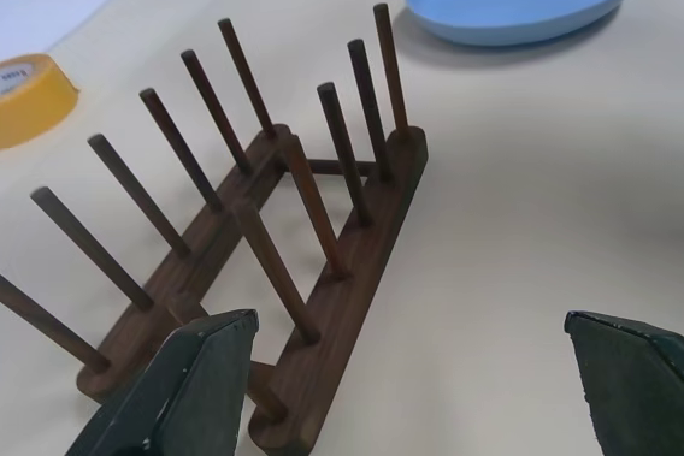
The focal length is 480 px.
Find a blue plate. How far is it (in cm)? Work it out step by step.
Pixel: (465, 18)
Opposite edges: (418, 19), (597, 19)
Size in the image = 597 - 418 = 179 px
Physical size ≈ 12.1 cm
Depth = focal length · physical size / size in the image = 480 · 12.1 / 179 = 32.4 cm
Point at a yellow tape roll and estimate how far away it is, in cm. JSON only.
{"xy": [31, 93], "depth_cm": 39.1}
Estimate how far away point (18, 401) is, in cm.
22.2
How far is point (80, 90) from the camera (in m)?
0.442
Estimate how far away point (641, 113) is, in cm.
25.9
